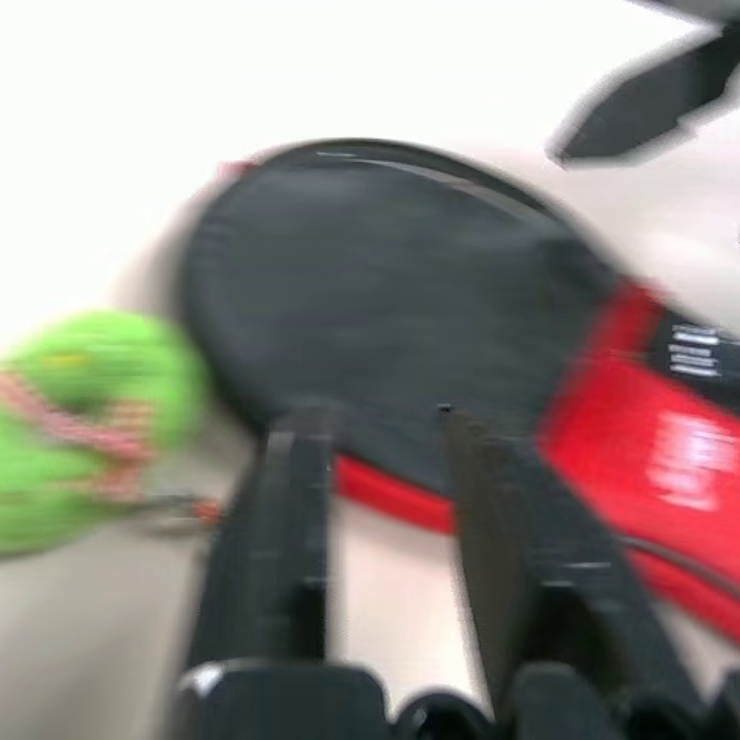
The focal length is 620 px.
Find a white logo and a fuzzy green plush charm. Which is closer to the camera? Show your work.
White logo: pixel (694, 450), depth ~ 18.6 cm
Fuzzy green plush charm: pixel (53, 435), depth ~ 16.3 cm
Compare the depths: 16.3 < 18.6
Closer to the camera: fuzzy green plush charm
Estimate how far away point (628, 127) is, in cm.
20.7
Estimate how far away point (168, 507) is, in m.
0.166
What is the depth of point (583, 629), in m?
0.062
